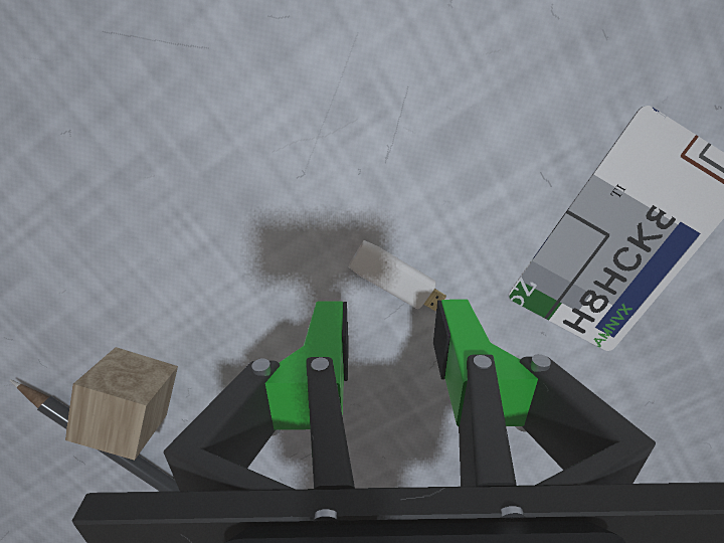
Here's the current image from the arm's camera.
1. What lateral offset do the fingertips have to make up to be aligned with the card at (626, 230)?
right 94 mm
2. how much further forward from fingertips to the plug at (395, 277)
~32 mm
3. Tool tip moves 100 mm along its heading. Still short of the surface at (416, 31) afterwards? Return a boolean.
false
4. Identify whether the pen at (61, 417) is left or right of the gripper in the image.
left
